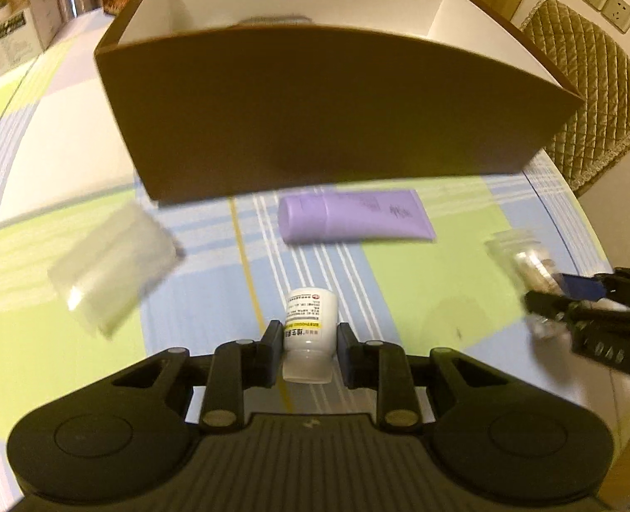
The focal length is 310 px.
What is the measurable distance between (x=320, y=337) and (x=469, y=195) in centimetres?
18.8

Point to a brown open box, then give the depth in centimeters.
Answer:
(320, 114), 15.4 centimeters

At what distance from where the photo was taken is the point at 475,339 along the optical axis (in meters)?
0.186

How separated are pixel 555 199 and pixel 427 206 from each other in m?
0.191

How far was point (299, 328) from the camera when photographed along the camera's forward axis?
0.458ft

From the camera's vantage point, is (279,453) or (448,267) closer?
(279,453)

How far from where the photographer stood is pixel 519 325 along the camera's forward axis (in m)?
0.195

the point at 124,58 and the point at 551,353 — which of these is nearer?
the point at 124,58

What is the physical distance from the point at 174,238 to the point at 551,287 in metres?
0.270

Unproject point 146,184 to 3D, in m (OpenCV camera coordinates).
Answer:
(-0.104, -0.044, 0.169)

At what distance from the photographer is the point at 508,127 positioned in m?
0.189

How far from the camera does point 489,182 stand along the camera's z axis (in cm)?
25.4

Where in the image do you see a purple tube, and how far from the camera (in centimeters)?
(353, 217), 18.6 centimeters

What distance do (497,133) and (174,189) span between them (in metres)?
0.236

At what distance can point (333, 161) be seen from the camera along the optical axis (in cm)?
19.6

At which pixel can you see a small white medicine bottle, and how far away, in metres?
[309,323], 0.141 metres

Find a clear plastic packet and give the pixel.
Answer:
[111,264]

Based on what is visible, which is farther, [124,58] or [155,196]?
[155,196]

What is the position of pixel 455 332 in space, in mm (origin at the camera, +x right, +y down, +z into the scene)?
(93, 51, 186)

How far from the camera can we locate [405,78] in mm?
139

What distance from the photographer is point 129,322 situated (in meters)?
0.157
